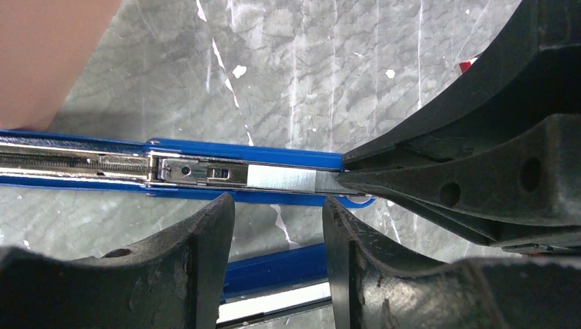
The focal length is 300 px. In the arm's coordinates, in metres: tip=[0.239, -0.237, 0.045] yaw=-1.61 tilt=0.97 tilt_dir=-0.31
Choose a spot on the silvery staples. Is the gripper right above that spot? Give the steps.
Silvery staples: at (281, 176)
Where the gripper would land: (263, 197)
Gap right in the picture ≈ 0.005 m
Gap up in the picture ≈ 0.012 m
Picture right, in the arm's axes = (cos(yaw), sin(yaw)) = (cos(-1.61), sin(-1.61)) = (-0.039, -0.999)
Picture up, in the arm's axes = (-sin(yaw), cos(yaw)) = (0.999, -0.039)
Move = gap right × picture right + gap up × picture up = 0.005 × (-0.039, -0.999) + 0.012 × (0.999, -0.039) = (0.012, -0.005) m
New position = tip + move = (0.239, -0.237) + (0.012, -0.005) = (0.251, -0.242) m
Length of the move = √(0.012² + (-0.005)²) = 0.013 m
Lined up (within 0.02 m)? 0.013 < 0.02, so yes
